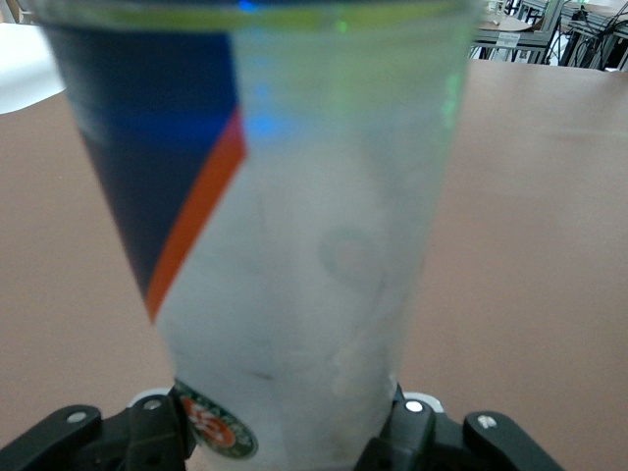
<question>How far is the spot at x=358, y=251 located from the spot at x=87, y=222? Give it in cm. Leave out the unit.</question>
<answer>35.6</answer>
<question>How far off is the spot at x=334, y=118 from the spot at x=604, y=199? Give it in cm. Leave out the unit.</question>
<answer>50.1</answer>
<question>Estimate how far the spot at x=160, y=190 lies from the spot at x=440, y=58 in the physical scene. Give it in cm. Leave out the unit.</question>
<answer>7.8</answer>
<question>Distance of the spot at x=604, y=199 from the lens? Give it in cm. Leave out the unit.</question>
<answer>43.8</answer>
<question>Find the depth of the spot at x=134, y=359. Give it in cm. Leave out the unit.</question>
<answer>24.1</answer>
